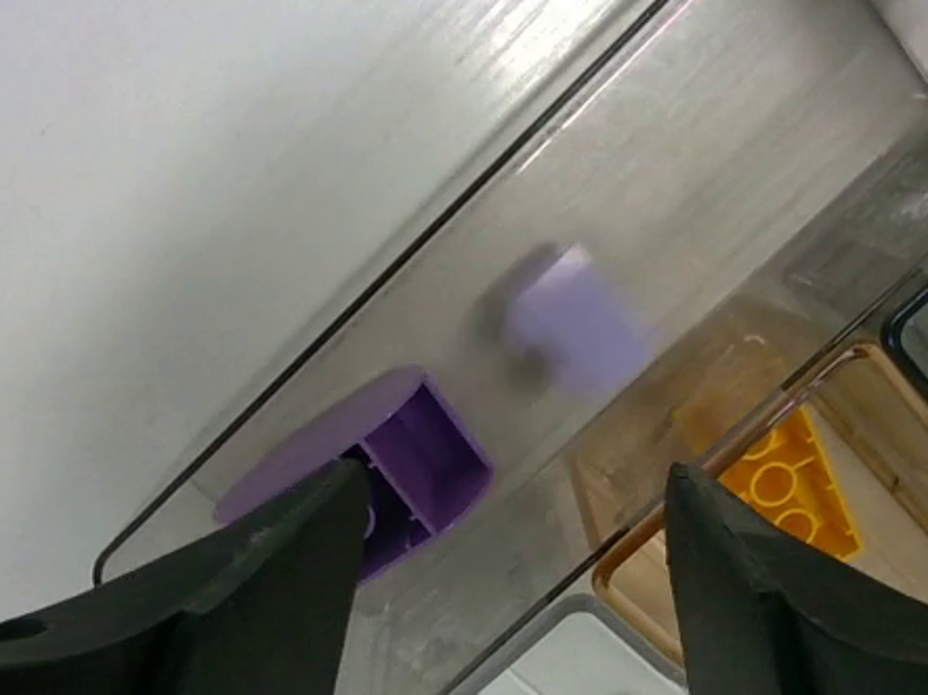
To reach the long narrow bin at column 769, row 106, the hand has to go right.
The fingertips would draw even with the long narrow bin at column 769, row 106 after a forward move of 11.1 cm.
